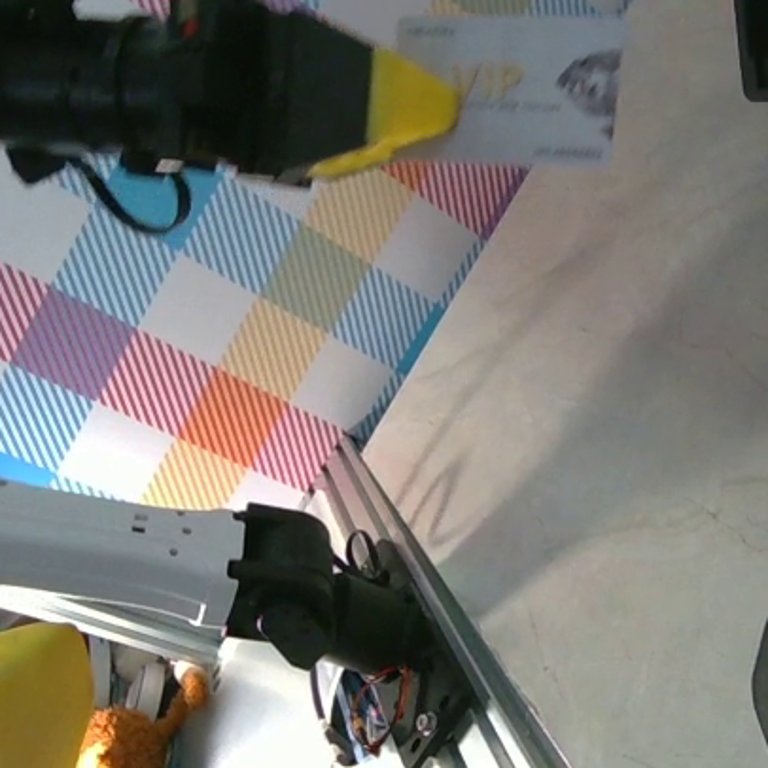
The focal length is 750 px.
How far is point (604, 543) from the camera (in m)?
0.434
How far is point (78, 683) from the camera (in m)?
0.092
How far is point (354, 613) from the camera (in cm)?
51.0
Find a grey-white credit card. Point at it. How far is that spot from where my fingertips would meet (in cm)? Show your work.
Where the fingertips would meet: pixel (423, 659), depth: about 9.3 cm
Grey-white credit card: pixel (536, 78), depth: about 27.7 cm
Ahead = object depth - fingertip depth = 27.7 - 9.3 = 18.4 cm
Right of the fingertips: about 4.5 cm
Down from the fingertips: about -14.7 cm
Straight-line distance = sqrt(ahead^2 + right^2 + down^2) = sqrt(18.4^2 + 4.5^2 + (-14.7)^2) = 24.0 cm
